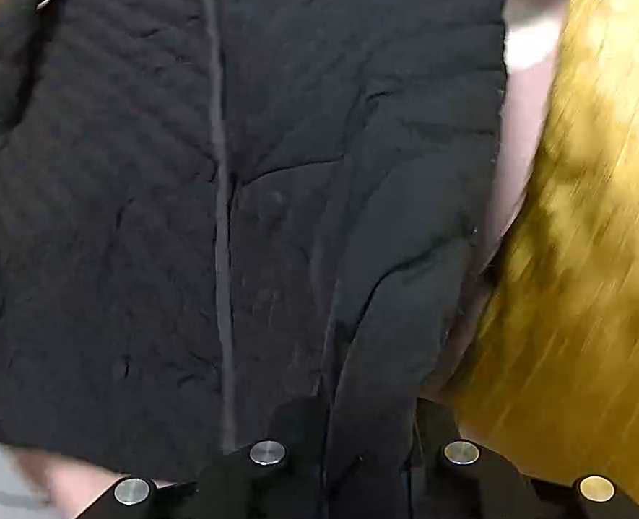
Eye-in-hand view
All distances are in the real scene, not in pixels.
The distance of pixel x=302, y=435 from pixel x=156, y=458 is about 8.8 inches.
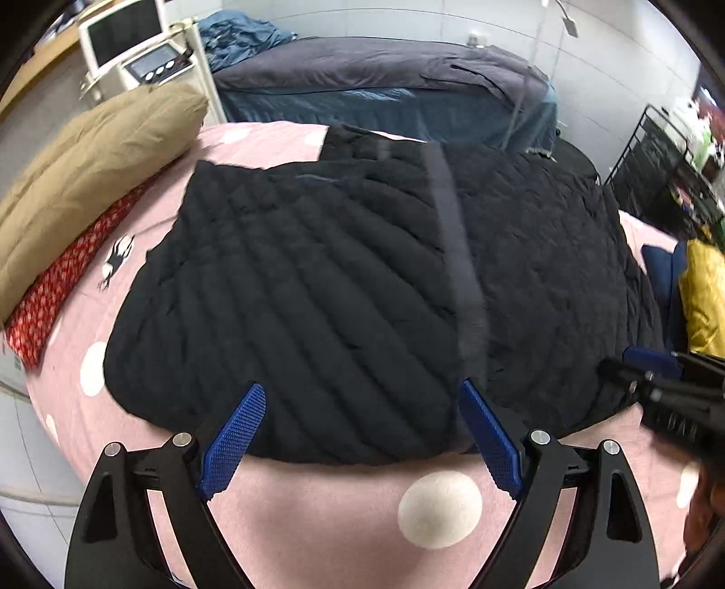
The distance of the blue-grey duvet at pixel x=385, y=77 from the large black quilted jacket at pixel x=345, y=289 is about 34.8 inches.
